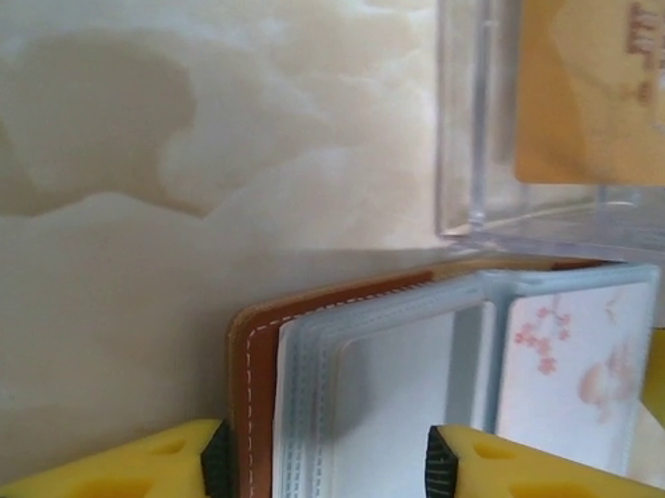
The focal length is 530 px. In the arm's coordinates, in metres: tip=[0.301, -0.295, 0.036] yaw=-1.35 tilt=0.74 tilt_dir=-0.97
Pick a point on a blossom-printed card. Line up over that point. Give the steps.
Blossom-printed card: pixel (574, 355)
Going straight down, the gripper lands at: (308, 433)
Offset right in the picture ~ 0.084 m
Offset up in the picture ~ -0.003 m
Picture right, in the arm's axes = (cos(yaw), sin(yaw)) = (cos(-1.35), sin(-1.35)) = (0.219, -0.976)
Picture up, in the arm's axes = (-sin(yaw), cos(yaw)) = (0.976, 0.219)
Move = offset right * picture right + offset up * picture up = 0.084 * (0.219, -0.976) + (-0.003) * (0.976, 0.219) = (0.015, -0.083) m
Target = tip + move = (0.301, -0.295) + (0.015, -0.083) = (0.316, -0.378) m
Length of the move = sqrt(0.015**2 + (-0.083)**2) = 0.084 m
Lined up already (within 0.02 m)? 0.084 >= 0.02, so no
